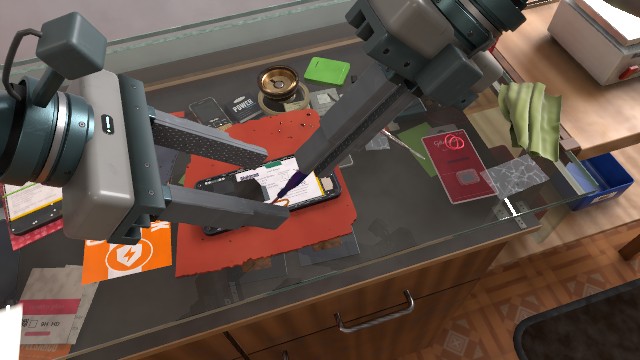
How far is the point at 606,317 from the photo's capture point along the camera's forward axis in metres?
1.303

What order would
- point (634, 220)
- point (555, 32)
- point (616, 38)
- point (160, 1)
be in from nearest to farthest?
1. point (616, 38)
2. point (555, 32)
3. point (634, 220)
4. point (160, 1)

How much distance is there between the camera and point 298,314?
2.068ft

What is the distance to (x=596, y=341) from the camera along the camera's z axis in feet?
4.152

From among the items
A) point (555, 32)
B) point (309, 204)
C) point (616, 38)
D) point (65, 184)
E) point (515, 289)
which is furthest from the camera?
point (515, 289)

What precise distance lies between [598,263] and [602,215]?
1.154ft

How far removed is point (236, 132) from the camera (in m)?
0.562

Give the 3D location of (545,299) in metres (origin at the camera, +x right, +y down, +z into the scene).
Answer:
(0.708, 0.375, 1.345)

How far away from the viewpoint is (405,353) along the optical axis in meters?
1.179

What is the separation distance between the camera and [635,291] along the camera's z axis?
52.92 inches

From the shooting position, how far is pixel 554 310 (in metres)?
1.320

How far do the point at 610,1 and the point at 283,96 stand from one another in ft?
1.256

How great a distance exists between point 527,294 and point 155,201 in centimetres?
136.5

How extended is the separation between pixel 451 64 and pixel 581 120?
359 millimetres

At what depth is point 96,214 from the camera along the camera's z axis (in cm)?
26.1

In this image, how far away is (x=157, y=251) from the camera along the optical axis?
47.2 centimetres

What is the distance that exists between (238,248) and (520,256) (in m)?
0.871

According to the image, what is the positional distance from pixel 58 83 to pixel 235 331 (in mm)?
454

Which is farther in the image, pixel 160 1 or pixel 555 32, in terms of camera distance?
pixel 160 1

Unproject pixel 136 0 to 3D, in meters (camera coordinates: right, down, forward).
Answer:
(-0.713, -0.697, 1.664)

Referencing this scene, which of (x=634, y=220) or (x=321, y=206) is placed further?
(x=634, y=220)

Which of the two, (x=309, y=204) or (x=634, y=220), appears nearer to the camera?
(x=309, y=204)

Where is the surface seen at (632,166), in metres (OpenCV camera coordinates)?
(0.898, -0.039, 1.230)
